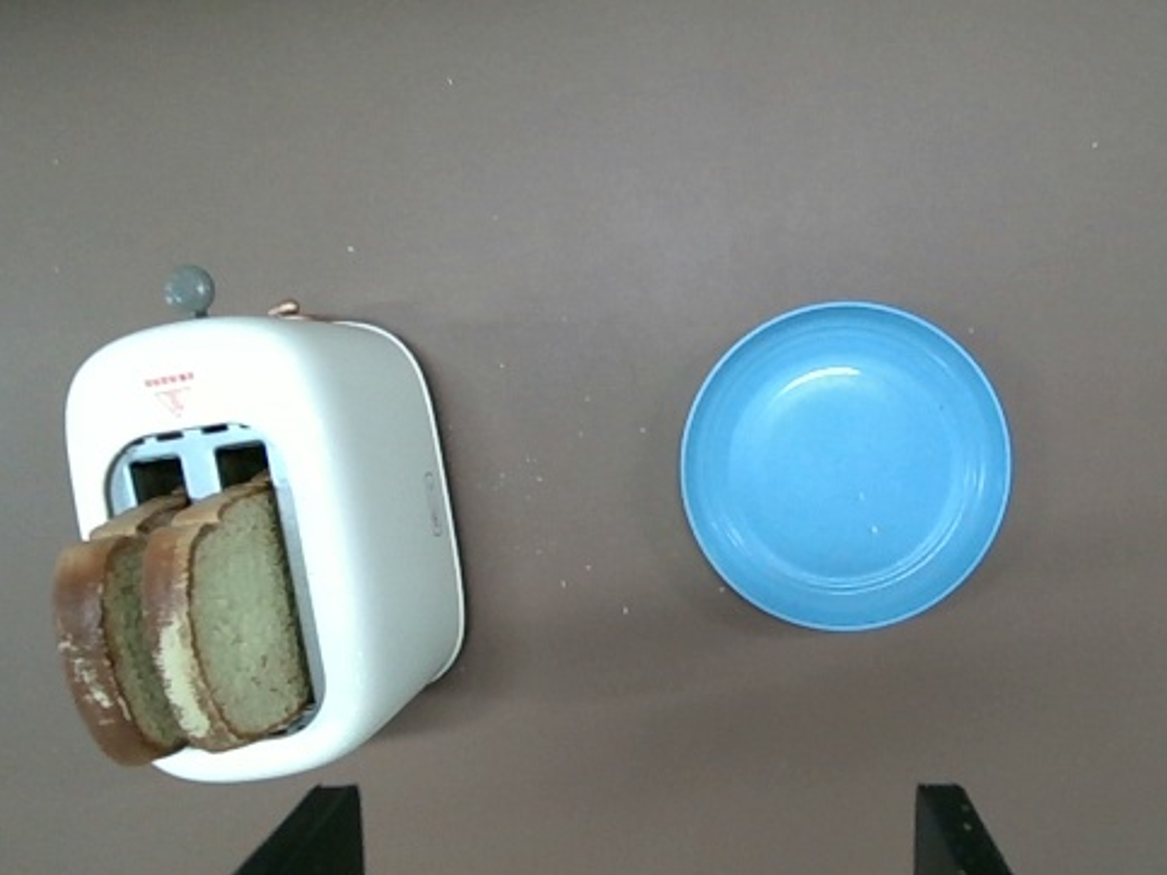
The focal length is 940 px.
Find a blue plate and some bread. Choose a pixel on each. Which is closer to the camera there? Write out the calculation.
Blue plate: at (846, 438), depth ≈ 58.1 cm
Bread: at (100, 622), depth ≈ 37.4 cm
Comparison: 37.4 < 58.1
Closer to the camera: bread
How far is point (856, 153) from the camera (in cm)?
57.5
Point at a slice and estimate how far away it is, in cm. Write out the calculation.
Location: (223, 632)
Opposite edges: (197, 503), (246, 739)
Apparent span = √((246 - 197)² + (739 - 503)²) = 241 px
Physical span ≈ 10.7 cm
Distance = focal length · physical span / apparent span = 940 · 10.7 / 241 = 41.7 cm
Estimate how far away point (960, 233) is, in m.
0.577
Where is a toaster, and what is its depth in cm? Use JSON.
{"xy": [196, 404], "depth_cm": 43.5}
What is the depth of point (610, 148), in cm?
57.9
